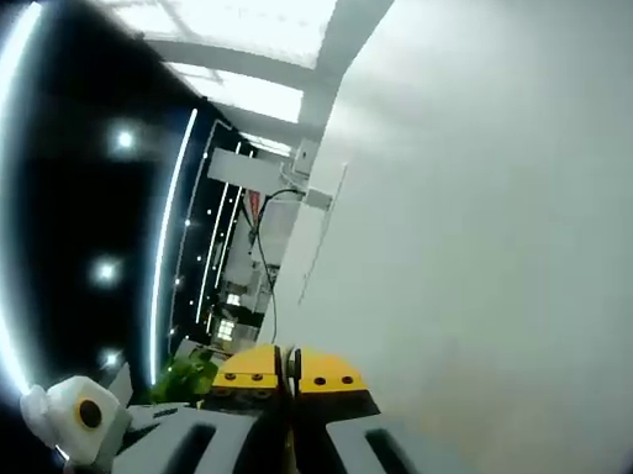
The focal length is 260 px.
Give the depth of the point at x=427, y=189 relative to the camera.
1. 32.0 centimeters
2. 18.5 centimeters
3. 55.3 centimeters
2.
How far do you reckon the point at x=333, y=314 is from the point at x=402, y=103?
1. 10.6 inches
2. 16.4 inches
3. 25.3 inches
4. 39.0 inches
1.
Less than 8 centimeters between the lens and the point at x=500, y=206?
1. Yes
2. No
2.
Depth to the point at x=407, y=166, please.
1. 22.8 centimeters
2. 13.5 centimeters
1.
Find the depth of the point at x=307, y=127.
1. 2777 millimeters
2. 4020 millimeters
2.
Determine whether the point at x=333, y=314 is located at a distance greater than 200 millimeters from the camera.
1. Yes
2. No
1.
